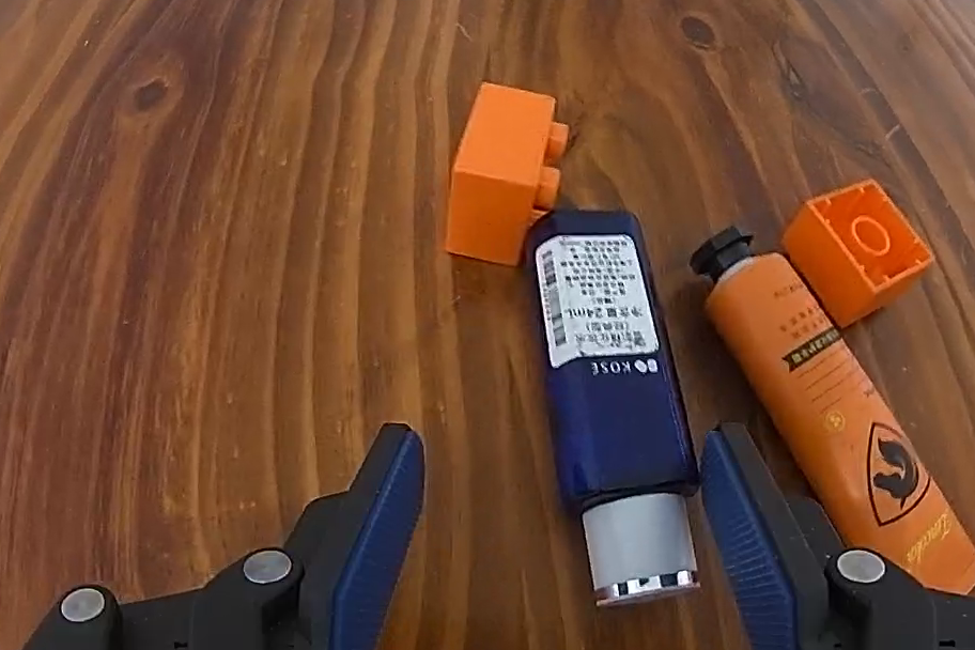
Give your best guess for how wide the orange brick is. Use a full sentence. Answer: The orange brick is roughly 1.0 inches across.
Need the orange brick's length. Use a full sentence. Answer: The real-world length of the orange brick comes to approximately 1.7 inches.
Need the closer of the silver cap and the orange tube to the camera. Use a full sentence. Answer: Of the orange tube and the silver cap, the one nearer the lens is the silver cap.
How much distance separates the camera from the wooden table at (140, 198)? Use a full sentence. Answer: The wooden table appears at a camera distance of 6.2 inches.
